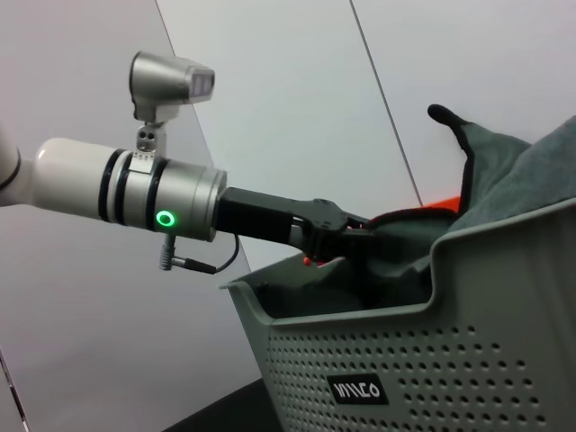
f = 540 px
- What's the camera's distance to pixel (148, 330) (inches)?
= 33.7
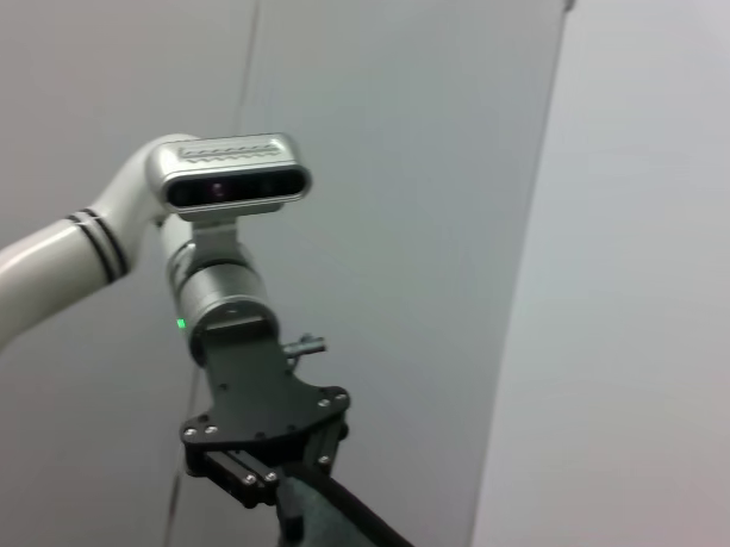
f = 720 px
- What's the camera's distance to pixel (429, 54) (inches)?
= 35.6
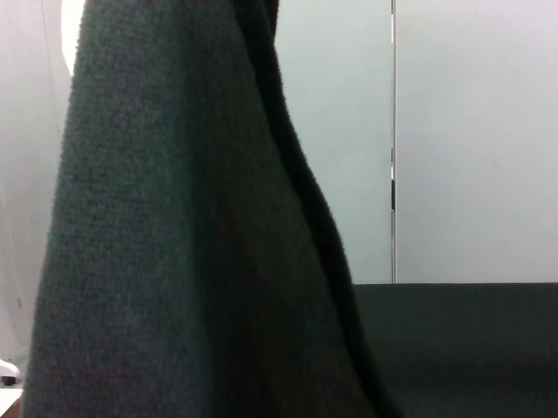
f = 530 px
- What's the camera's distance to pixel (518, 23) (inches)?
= 27.1
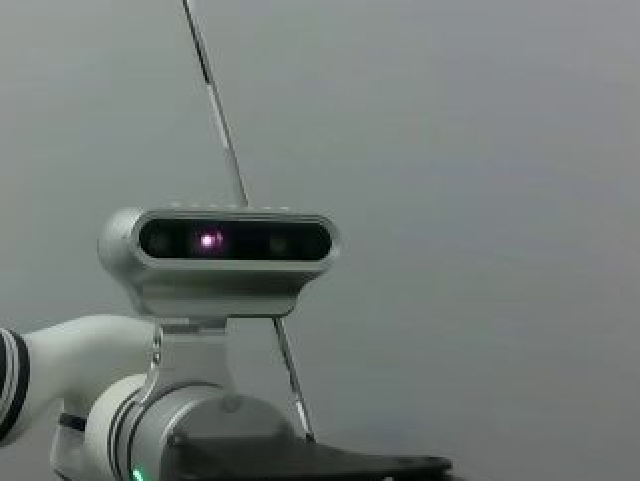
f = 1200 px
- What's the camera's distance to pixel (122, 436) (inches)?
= 20.3
